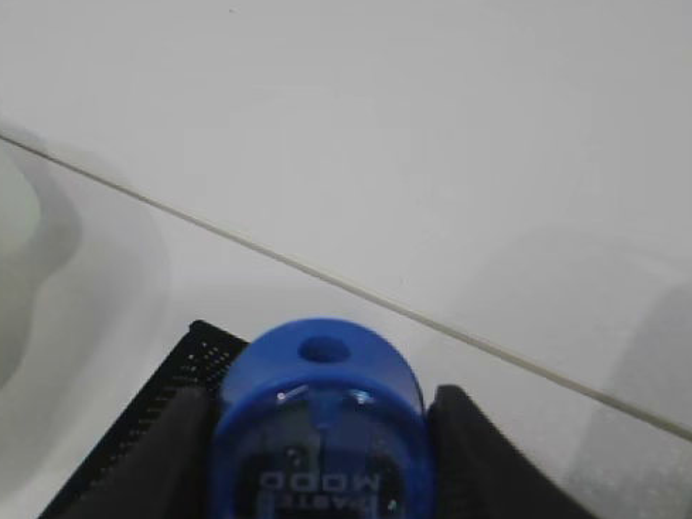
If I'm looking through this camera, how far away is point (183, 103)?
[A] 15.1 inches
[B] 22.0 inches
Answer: A
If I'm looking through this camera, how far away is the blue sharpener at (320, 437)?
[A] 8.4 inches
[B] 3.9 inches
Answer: B
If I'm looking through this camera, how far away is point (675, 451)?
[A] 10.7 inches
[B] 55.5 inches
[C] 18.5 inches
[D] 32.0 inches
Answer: A
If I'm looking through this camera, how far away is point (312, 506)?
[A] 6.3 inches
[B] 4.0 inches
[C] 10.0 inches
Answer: B
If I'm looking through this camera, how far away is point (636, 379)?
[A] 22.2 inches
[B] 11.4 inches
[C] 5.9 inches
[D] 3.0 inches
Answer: B
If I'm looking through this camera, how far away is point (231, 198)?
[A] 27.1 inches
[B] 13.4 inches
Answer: B
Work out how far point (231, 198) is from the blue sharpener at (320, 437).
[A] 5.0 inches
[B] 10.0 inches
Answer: B
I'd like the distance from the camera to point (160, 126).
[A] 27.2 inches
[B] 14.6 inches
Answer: B
